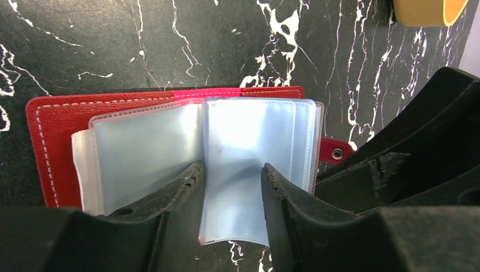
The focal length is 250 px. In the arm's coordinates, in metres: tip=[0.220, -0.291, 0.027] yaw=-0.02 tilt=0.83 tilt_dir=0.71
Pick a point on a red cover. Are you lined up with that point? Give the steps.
Red cover: pixel (59, 114)
Where the gripper would land if it went straight down: (231, 167)
Offset right in the image ≈ -0.078 m
Offset up in the image ≈ 0.044 m
Image right, in the arm's axes = (cos(yaw), sin(yaw)) = (cos(-0.02), sin(-0.02)) = (1.000, -0.020)
Image up, in the arm's axes = (-sin(yaw), cos(yaw)) = (0.020, 1.000)
Move = offset right × image right + offset up × image up = -0.078 × (1.000, -0.020) + 0.044 × (0.020, 1.000) = (-0.077, 0.046) m
Goal = tip + move = (0.220, -0.291) + (-0.077, 0.046) = (0.143, -0.245) m
Distance to move = √((-0.077)² + 0.046²) = 0.090 m
Lined up (within 0.02 m)? 0.090 ≥ 0.02, so no
